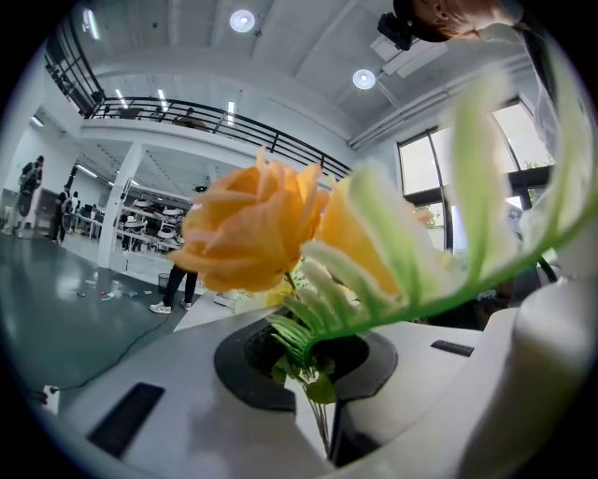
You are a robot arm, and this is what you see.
Q: The surface at column 279, row 123 and the surface at column 242, row 134: distance?
A: 3.8 ft.
Q: Q: distance between the surface at column 214, row 151 and the surface at column 291, row 104?
A: 9.4 ft.
Q: The surface at column 279, row 123 is how far from the camera?
A: 10.6 ft.
Q: Is the surface at column 177, row 155 less than 5 ft out from the lens?
A: Nope.
Q: Find the distance between the surface at column 291, row 104 and the camera.
A: 10.8 ft.
Q: depth from camera for the surface at column 242, row 134
A: 9.0 ft.
Q: Compute the depth of the surface at column 300, row 133 in camera coordinates.
A: 11.4 ft.
